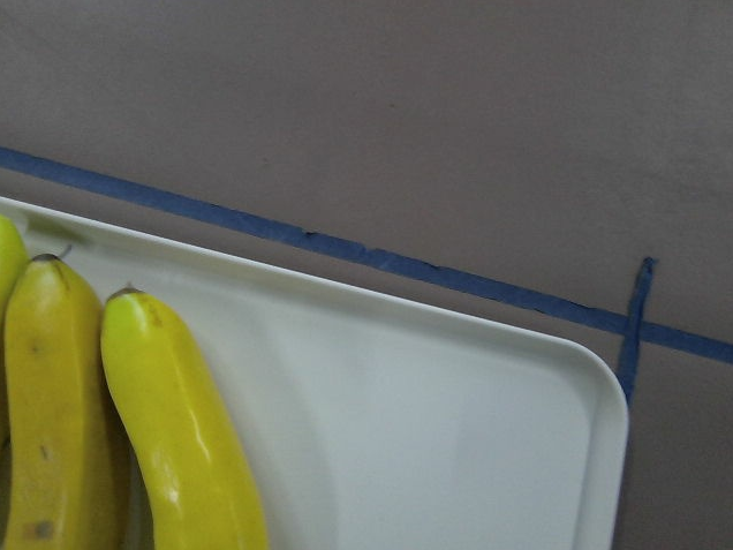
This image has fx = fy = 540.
How far off is the spot at pixel (477, 96) from whoever took this picture (centimetres)? Reply in plain English.

The spot at pixel (477, 96) lies at roughly 28.0 cm from the camera.

How far off is the spot at pixel (329, 391) from whoever took this picture (centimetres)? Reply in plain English.

The depth at the spot at pixel (329, 391) is 24.0 cm.

Give the depth of the spot at pixel (663, 376) relative to the camera. Use centimetres. Reply in plain English.

The distance from the camera to the spot at pixel (663, 376) comes out to 25.2 cm.

How far off is the spot at pixel (8, 153) from whoever took this picture (centimetres)? Reply in plain English.

Along the camera's viewing axis, the spot at pixel (8, 153) is 25.7 cm out.

Need depth of the spot at pixel (259, 91) from the camera. Use centimetres. Reply in plain English.

Along the camera's viewing axis, the spot at pixel (259, 91) is 27.3 cm out.

What depth would a depth sensor at the camera report for the spot at pixel (569, 88) (centimetres)? Reply in plain English.

The spot at pixel (569, 88) has a depth from the camera of 28.4 cm.

Estimate how far the spot at pixel (8, 153) lies from the spot at pixel (370, 114) in the physical scene. Use centimetres. Reply in plain English.

Going straight from the spot at pixel (370, 114) to the spot at pixel (8, 153) covers 17.7 cm.

